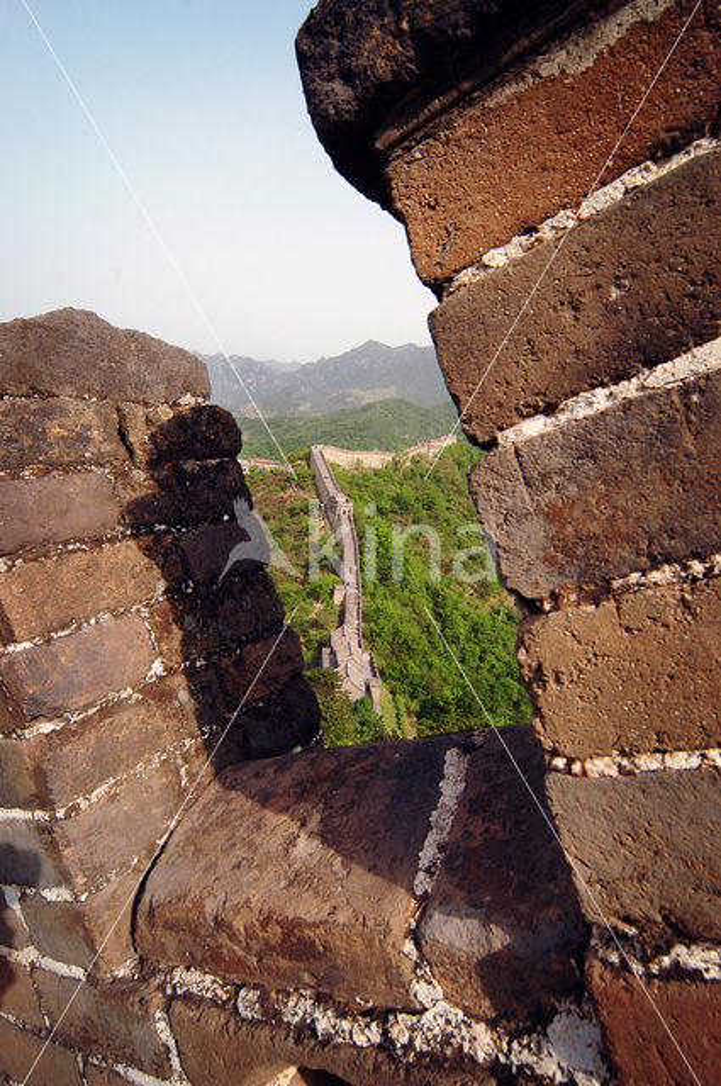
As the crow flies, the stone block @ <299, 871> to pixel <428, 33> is 33.4 inches.
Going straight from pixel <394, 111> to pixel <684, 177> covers 11.1 inches.
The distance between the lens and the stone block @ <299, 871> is 29.8 inches.
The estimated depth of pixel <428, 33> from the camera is 26.3 inches.
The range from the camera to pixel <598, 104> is 26.1 inches.
